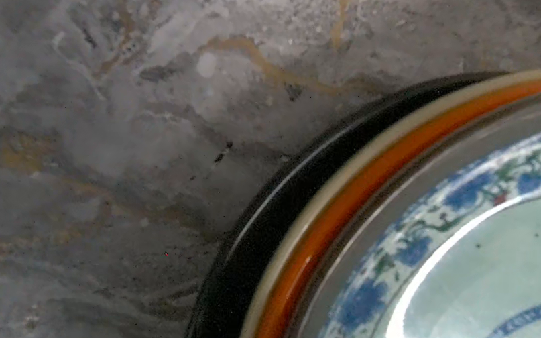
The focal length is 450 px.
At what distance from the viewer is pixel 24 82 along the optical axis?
0.103 m

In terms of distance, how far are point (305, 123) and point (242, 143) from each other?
0.054 ft

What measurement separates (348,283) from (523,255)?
0.145ft

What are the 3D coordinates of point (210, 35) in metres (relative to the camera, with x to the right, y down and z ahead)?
(-0.013, -0.028, 0.107)

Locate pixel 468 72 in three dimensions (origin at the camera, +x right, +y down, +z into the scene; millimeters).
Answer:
(53, -24, 117)

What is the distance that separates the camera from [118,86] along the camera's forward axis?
4.18 inches

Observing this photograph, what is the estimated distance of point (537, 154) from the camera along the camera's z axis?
0.089 metres

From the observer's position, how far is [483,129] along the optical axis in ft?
0.275

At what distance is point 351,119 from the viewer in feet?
0.365

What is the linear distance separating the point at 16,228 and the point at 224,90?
0.055 meters

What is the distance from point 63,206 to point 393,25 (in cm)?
8.9

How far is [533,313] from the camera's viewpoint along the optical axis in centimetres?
10.2

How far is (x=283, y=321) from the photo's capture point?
0.089 meters

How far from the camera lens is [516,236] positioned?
9.7cm

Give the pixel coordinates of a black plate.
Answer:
[217, 310]

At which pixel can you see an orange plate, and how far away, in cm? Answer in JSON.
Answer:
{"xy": [310, 255], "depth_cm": 8.8}
